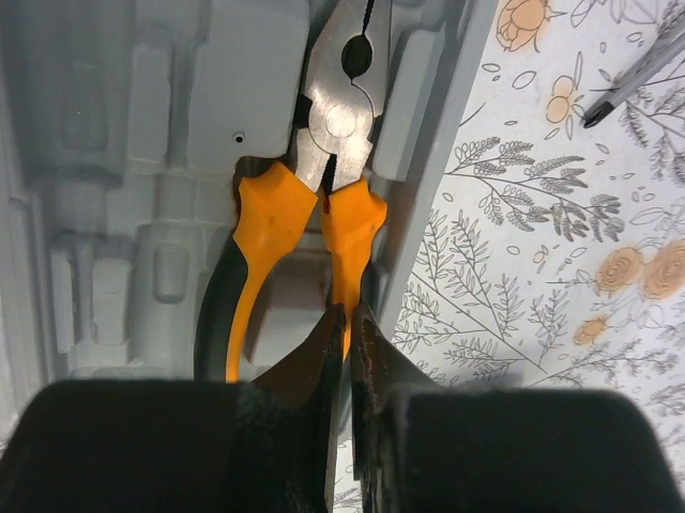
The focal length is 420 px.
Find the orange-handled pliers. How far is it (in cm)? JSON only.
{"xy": [346, 74], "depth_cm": 10.3}
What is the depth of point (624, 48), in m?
0.151
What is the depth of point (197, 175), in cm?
10.7
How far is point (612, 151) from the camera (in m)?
0.174
